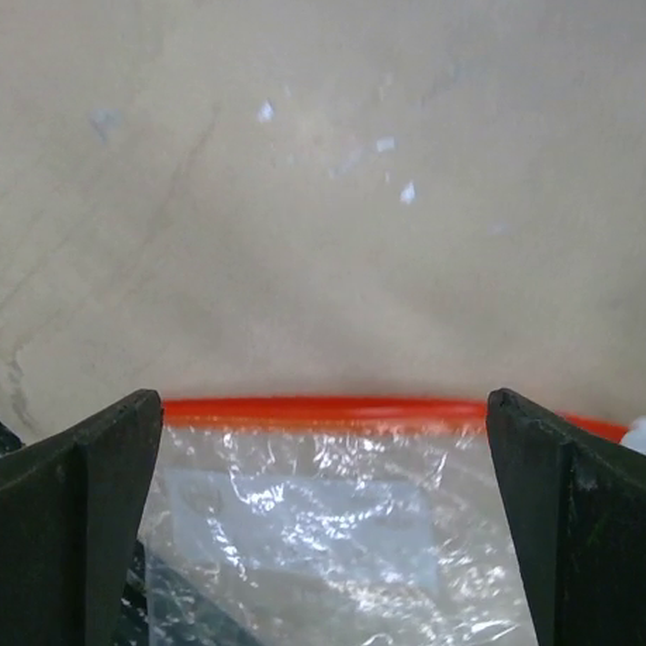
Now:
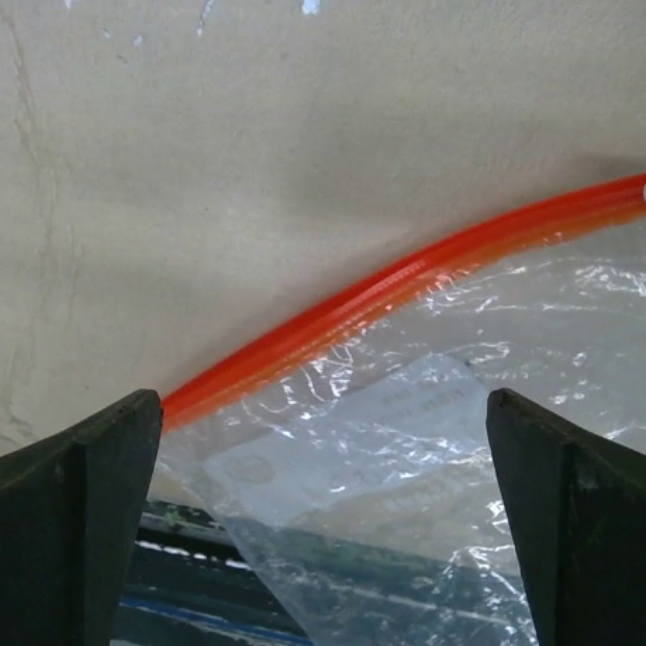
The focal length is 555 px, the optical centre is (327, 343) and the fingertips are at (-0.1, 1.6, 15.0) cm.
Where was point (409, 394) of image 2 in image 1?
[369, 505]
